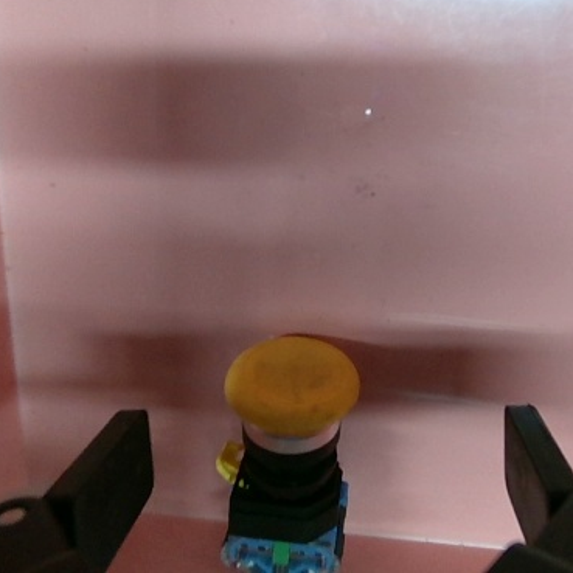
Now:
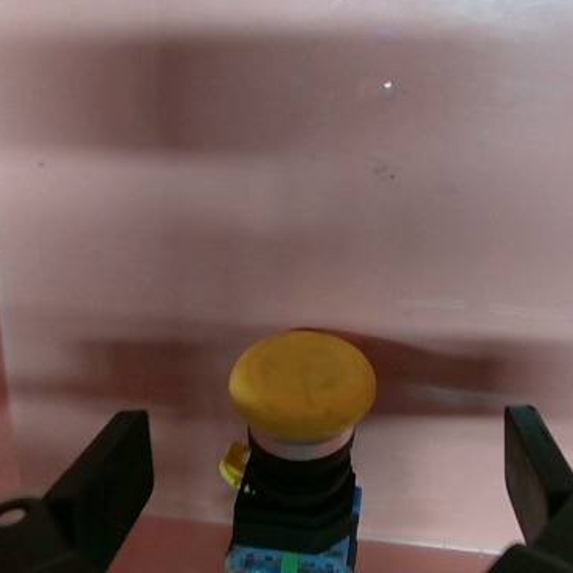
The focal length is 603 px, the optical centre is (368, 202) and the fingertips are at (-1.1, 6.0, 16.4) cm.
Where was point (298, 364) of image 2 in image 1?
[288, 366]
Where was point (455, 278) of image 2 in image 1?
[432, 284]
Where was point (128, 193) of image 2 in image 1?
[131, 204]
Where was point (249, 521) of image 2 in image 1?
[243, 512]
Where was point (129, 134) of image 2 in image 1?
[132, 151]
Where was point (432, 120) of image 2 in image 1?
[408, 143]
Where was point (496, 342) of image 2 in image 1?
[471, 341]
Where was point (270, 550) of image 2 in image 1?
[263, 540]
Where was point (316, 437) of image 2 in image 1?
[304, 432]
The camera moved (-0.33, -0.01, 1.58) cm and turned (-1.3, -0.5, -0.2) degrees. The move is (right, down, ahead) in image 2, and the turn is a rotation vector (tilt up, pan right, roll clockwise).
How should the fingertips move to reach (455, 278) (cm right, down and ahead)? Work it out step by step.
Match in image 1: (432, 284)
Lens distortion: small
With the camera's turn undone = (432, 284) rotated by (1.3, 0.5, 0.2) degrees = (437, 270)
Shift in x = 437 - 455 = -18 px
Pixels from centre = 437 - 368 = 69 px
Depth = (focal length × move right - pixels from centre × move ahead) / shift = (603 × (-0.33) - 69 × 1.58) / (-18) = (-198.99 - 109.02) / (-18) = -308.01 / (-18) = 17.1 cm
Right of the camera = (x - centre x) × depth / focal length = (455 - 368) × 17.1 / 603 = 2.5 cm
Down from the camera = (y - centre y) × depth / focal length = (278 - 202) × 17.1 / 603 = 2.2 cm
From the fingertips = (right, down, depth) - fingertips = (2.5, 2.2, 17.1) - (-1.1, 6.0, 16.4) = (3.6, -3.8, 0.7) cm
Is that point where the fingertips would close? no
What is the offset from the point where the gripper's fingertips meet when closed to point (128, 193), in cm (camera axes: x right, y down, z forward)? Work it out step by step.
Match in image 1: (131, 204)
Lens distortion: small
With the camera's turn undone = (131, 204) rotated by (1.3, 0.5, 0.2) degrees = (137, 190)
Shift in x = 137 - 128 = 9 px, too small to triangulate
Depth ≈ 16.9 cm
Right of the camera = (x - centre x) × depth / focal length = (128 - 368) × 16.9 / 603 = -6.7 cm
Down from the camera = (y - centre y) × depth / focal length = (193 - 202) × 16.9 / 603 = -0.3 cm
From the fingertips = (right, down, depth) - fingertips = (-6.7, -0.3, 16.9) - (-1.1, 6.0, 16.4) = (-5.6, -6.3, 0.5) cm
Is that point where the fingertips would close? no
